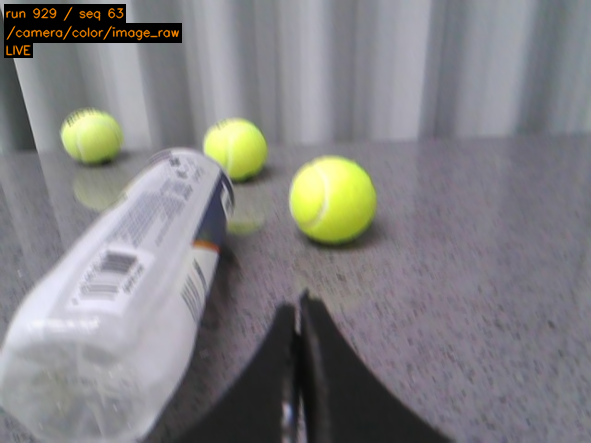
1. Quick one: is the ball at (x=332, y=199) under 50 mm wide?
no
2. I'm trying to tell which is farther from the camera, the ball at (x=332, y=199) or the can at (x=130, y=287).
ball
